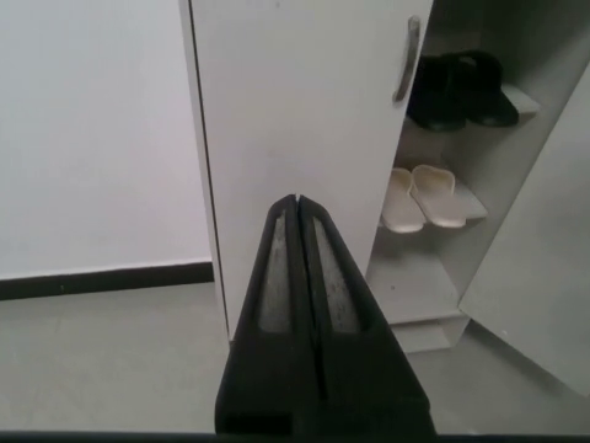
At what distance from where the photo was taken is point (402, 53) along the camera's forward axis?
44.9cm

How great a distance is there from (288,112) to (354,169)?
0.129m

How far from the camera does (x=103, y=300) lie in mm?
971

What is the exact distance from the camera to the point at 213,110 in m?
0.440

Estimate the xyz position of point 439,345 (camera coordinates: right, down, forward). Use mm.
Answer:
(329, 283, 948)

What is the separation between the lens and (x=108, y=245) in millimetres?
907

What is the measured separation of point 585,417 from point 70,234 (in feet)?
3.864

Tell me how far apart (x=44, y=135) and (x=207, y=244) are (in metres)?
0.411

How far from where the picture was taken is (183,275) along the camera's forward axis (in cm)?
99.8

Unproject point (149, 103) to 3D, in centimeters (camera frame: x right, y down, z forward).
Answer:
(-26.2, -21.1, 71.0)

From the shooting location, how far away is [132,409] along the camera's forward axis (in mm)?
802

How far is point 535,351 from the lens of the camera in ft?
2.485

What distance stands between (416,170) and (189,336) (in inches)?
24.09

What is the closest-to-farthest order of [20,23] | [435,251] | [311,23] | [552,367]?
[311,23] → [20,23] → [552,367] → [435,251]

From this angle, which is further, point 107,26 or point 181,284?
point 181,284

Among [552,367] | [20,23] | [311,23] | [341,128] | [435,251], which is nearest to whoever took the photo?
[311,23]

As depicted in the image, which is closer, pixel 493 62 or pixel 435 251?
pixel 493 62

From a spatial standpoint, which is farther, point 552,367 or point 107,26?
point 552,367

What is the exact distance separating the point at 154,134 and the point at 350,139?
419 millimetres

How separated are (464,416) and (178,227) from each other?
2.400ft

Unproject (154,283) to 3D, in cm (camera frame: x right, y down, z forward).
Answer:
(-35.7, 15.7, 99.7)

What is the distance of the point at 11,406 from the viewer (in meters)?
0.788

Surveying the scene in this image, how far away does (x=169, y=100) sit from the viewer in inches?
28.10
